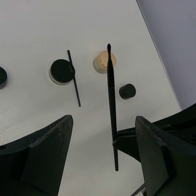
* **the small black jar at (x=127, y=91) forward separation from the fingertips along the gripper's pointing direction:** 253 mm
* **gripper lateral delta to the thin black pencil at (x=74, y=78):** Left 93 mm
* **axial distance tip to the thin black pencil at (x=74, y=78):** 242 mm
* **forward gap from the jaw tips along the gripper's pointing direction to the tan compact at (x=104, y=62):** 285 mm
